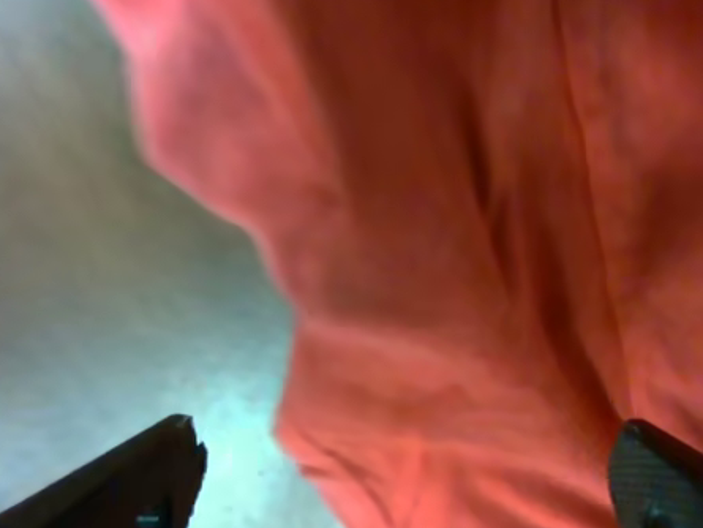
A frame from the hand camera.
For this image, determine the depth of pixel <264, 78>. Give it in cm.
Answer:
Around 12.6 cm.
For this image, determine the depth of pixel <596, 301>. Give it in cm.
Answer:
Around 12.8 cm.
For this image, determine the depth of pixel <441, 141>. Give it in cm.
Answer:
Around 12.5 cm.
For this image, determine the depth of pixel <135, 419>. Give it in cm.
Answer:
Around 18.0 cm.
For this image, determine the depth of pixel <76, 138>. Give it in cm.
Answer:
Around 14.8 cm.
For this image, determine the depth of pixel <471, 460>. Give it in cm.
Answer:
Around 14.9 cm.
